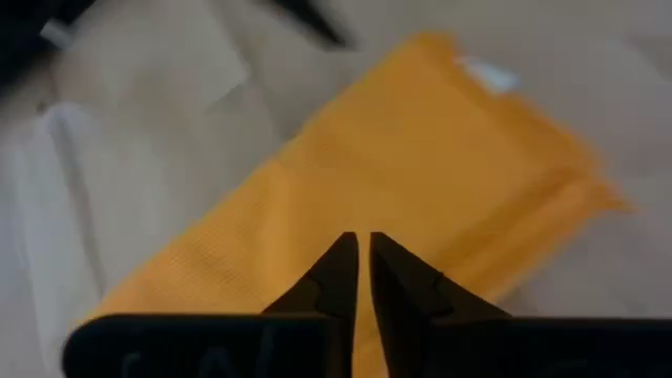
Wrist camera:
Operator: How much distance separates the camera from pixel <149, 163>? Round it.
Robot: 20 centimetres
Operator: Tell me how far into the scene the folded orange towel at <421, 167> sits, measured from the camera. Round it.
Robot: 14 centimetres
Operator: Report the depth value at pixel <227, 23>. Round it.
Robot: 21 centimetres
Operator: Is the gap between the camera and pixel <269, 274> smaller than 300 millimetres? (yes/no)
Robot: yes
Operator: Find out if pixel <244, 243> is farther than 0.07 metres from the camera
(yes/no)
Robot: yes
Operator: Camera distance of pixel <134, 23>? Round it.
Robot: 23 centimetres
